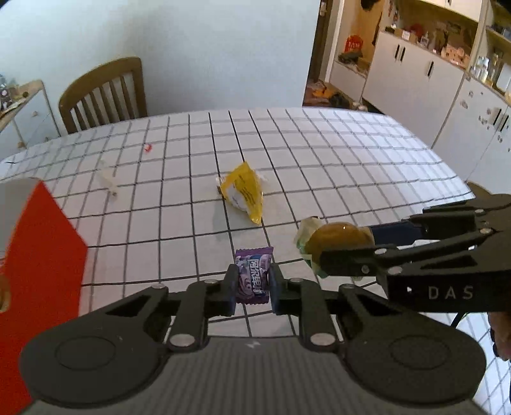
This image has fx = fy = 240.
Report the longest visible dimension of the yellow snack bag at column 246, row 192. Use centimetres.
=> I make the yellow snack bag at column 246, row 192 about 5.9 cm.
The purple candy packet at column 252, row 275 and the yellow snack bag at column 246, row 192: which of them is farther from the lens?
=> The yellow snack bag is farther.
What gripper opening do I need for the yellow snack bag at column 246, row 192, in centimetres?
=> 3.8 cm, roughly.
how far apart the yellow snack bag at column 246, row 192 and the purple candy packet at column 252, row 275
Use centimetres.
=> Just about 13.1 cm.
